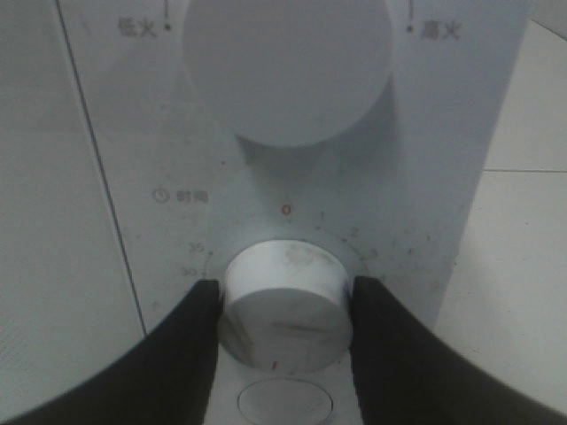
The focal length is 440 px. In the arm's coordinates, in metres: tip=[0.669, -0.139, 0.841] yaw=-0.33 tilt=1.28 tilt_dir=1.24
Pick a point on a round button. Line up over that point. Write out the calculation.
Round button: pixel (285, 406)
Spot straight below the gripper: (283, 309)
Gap right in the picture: about 0.004 m
Gap up in the picture: about 0.008 m, ignoring height (the point only appears below the landing spot because of the viewpoint)
Picture right, in the arm's axes = (cos(yaw), sin(yaw)) = (cos(-0.33), sin(-0.33)) = (0.946, -0.324)
Picture up, in the arm's axes = (-sin(yaw), cos(yaw)) = (0.324, 0.946)
Move = gap right * picture right + gap up * picture up = 0.004 * (0.946, -0.324) + 0.008 * (0.324, 0.946) = (0.006, 0.006) m
New position = tip + move = (0.669, -0.139) + (0.006, 0.006) = (0.675, -0.133) m
Length of the move = sqrt(0.006^2 + 0.006^2) = 0.008 m
Already lined up (within 0.02 m)? 0.008 < 0.02, so yes
